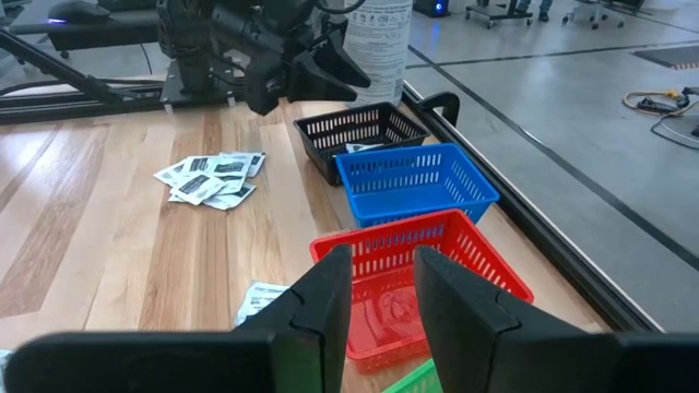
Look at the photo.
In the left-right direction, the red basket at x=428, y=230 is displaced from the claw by 2.6in right.
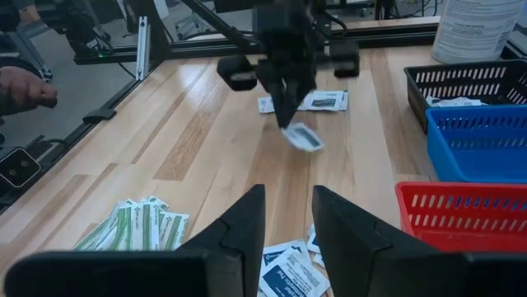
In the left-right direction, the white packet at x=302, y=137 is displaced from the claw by 1.6in right.
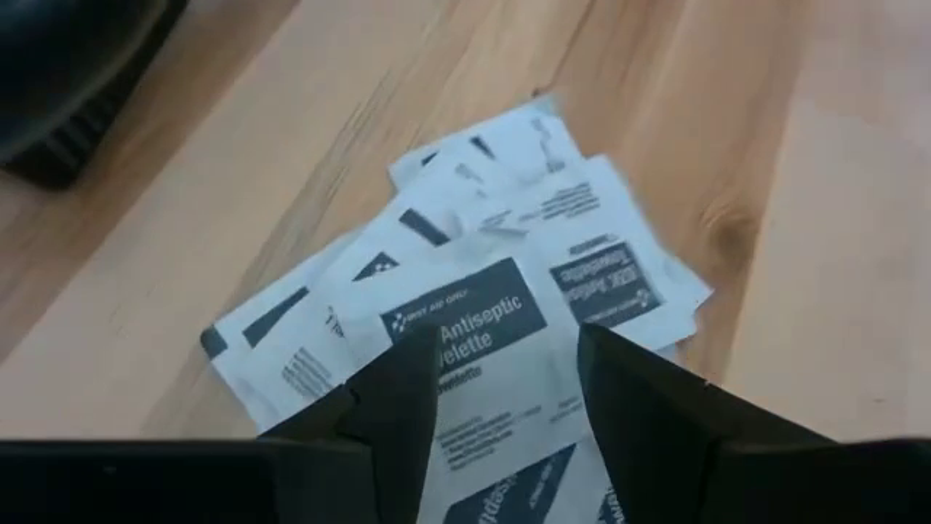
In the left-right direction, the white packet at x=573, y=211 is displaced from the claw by 0.8in right.
